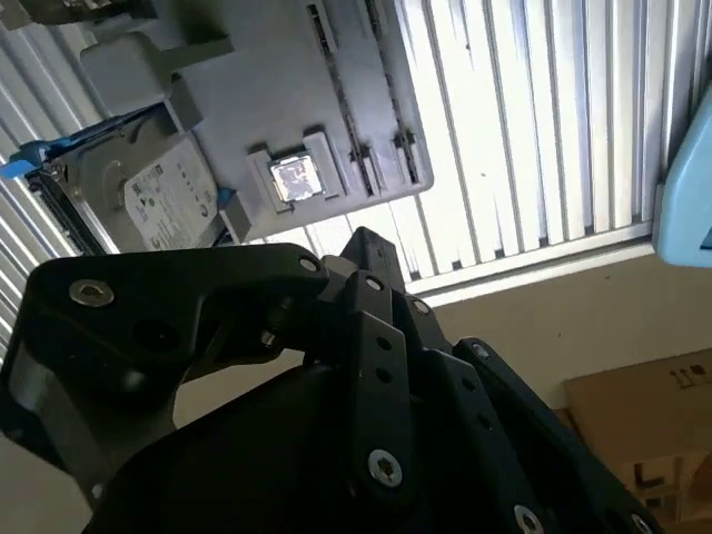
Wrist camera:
[request] What's the range from the camera to the spot at (616, 393) in millimetres? Format: JSON
[reply] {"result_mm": 1438}
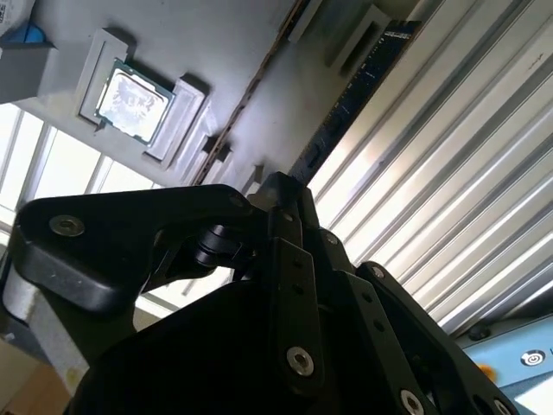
[request] What's the range from the camera to the spot at (443, 301) in millimetres? Format: JSON
[reply] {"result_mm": 283}
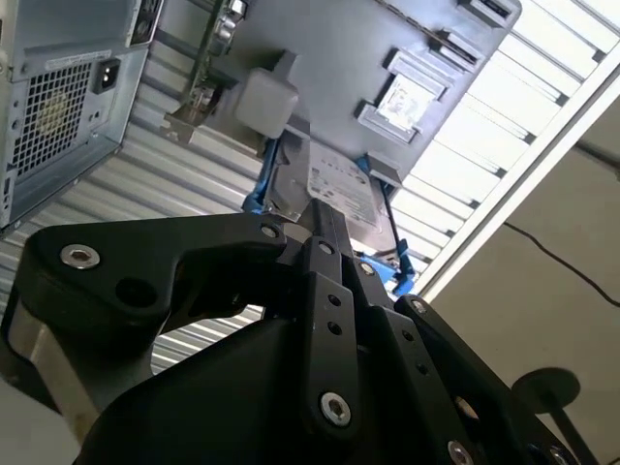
[request] What's the range from the camera to the spot at (62, 329) in millimetres? Format: JSON
[reply] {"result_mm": 67}
